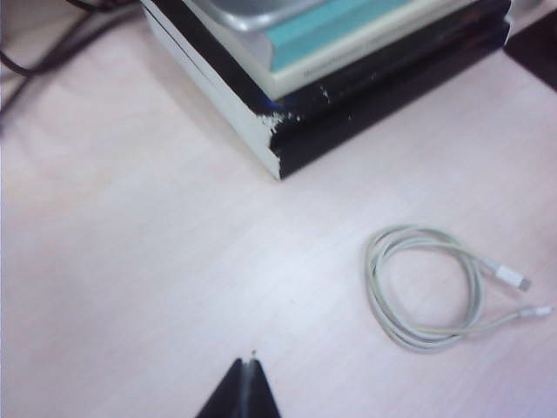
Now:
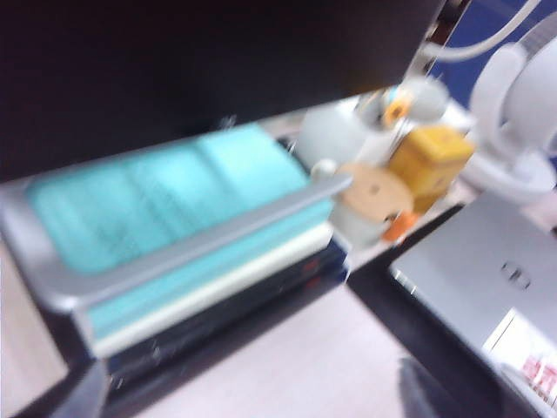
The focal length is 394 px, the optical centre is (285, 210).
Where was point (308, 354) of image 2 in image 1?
[471, 115]
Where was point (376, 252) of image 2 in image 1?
[537, 16]
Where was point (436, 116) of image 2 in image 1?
out of view
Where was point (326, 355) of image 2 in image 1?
[491, 115]
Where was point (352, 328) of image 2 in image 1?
[518, 91]
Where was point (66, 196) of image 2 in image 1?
out of view
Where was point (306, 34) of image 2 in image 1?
out of view
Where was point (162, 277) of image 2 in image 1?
[328, 3]
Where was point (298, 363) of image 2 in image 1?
[462, 122]
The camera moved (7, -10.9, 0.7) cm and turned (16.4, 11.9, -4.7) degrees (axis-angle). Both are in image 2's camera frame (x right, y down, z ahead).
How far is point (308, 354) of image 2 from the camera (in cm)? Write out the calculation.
Same point in image 1: (471, 115)
Lens distortion: small
With the camera's turn undone = (471, 115) rotated by (-16.4, -11.9, 4.7) degrees = (378, 243)
Parallax in y = 243 - 354 = -111 px
Pixels from centre = 243 - 210 = 33 px
Depth = (focal length · move down - pixels from centre · move ahead) / parallax = (394 · (-10.9) - 33 · 0.7) / (-111) = (-4294.6 - 23.1) / (-111) = -4317.7 / (-111) = 38.9 cm
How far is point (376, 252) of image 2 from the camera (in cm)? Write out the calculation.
Same point in image 1: (537, 16)
Lens distortion: small
With the camera's turn undone = (537, 16) rotated by (-16.4, -11.9, 4.7) degrees = (427, 168)
Parallax in y = 168 - 252 = -84 px
Pixels from centre = 168 - 210 = -42 px
Depth = (focal length · move down - pixels from centre · move ahead) / parallax = (394 · (-10.9) - (-42) · 0.7) / (-84) = (-4294.6 - (-29.4)) / (-84) = -4265.2 / (-84) = 50.8 cm
